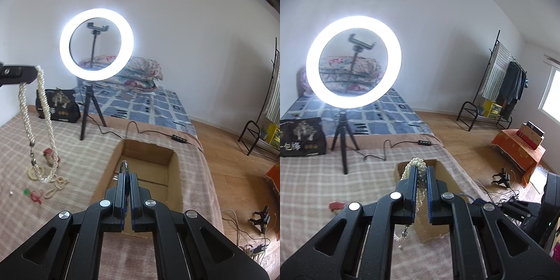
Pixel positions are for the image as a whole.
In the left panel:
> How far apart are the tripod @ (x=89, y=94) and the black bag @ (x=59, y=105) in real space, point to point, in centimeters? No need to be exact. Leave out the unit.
18
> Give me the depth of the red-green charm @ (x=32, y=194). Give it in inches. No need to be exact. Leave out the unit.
9
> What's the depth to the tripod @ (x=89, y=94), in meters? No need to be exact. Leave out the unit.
0.42
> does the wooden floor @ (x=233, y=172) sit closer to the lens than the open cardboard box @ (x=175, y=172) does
No.
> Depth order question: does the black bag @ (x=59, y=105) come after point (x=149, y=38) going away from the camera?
No.
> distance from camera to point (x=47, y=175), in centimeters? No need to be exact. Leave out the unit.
28
